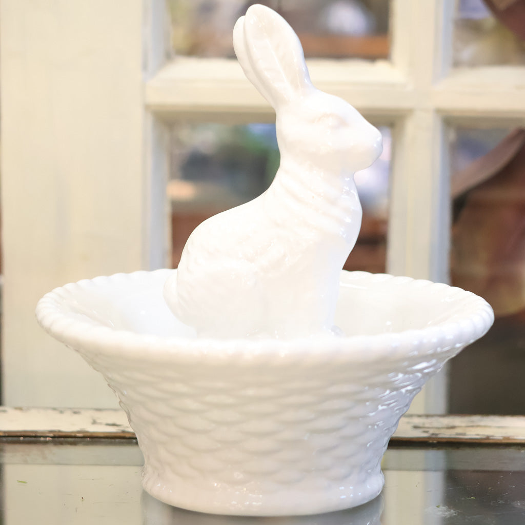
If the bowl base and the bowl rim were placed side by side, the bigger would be the bowl rim.
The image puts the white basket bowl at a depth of 22in.
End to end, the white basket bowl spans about 9in.
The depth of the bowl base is 23in.
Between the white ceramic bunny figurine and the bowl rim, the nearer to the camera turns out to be the bowl rim.
